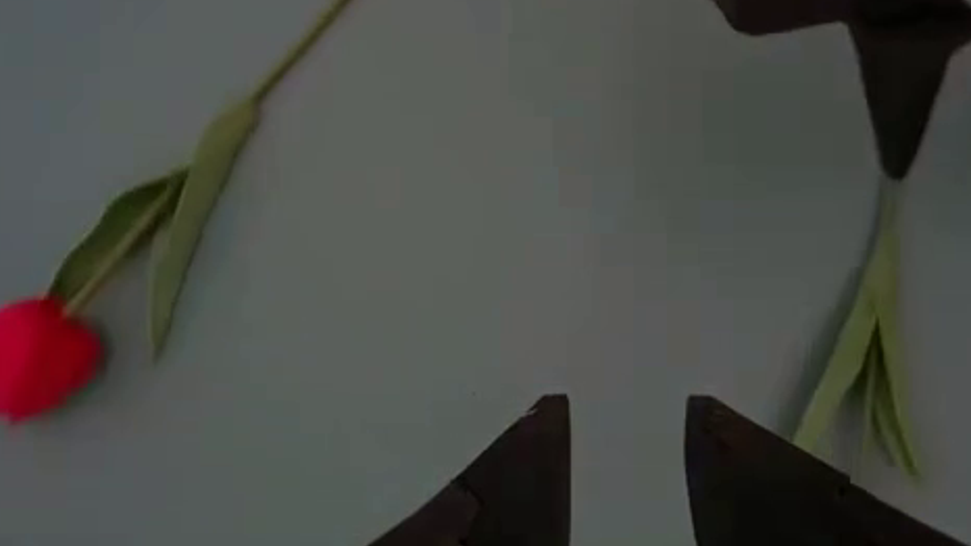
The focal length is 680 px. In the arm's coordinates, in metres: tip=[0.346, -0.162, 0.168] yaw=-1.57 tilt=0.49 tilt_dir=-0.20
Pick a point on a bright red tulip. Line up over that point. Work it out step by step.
Bright red tulip: at (32, 353)
Going straight down, the gripper lands at: (557, 414)
Gap right in the image ~ -0.185 m
Gap up in the image ~ 0.022 m
Image right, in the arm's axes = (cos(yaw), sin(yaw)) = (cos(-1.57), sin(-1.57)) = (0.001, -1.000)
Image up, in the arm's axes = (-sin(yaw), cos(yaw)) = (1.000, 0.001)
Move = gap right * image right + gap up * image up = -0.185 * (0.001, -1.000) + 0.022 * (1.000, 0.001) = (0.022, 0.185) m
Target = tip + move = (0.346, -0.162) + (0.022, 0.185) = (0.368, 0.023) m
Length of the move = sqrt(0.022**2 + 0.185**2) = 0.186 m
Already lined up (within 0.02 m)? 0.186 >= 0.02, so no
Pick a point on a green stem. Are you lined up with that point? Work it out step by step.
Green stem: at (309, 38)
Going straight down, the gripper lands at: (557, 414)
Gap right in the image ~ -0.101 m
Gap up in the image ~ 0.151 m
Image right, in the arm's axes = (cos(yaw), sin(yaw)) = (cos(-1.57), sin(-1.57)) = (0.001, -1.000)
Image up, in the arm's axes = (-sin(yaw), cos(yaw)) = (1.000, 0.001)
Move = gap right * image right + gap up * image up = -0.101 * (0.001, -1.000) + 0.151 * (1.000, 0.001) = (0.151, 0.101) m
Target = tip + move = (0.346, -0.162) + (0.151, 0.101) = (0.497, -0.061) m
Length of the move = sqrt(0.151**2 + 0.101**2) = 0.182 m
Lined up (within 0.02 m)? 0.182 >= 0.02, so no
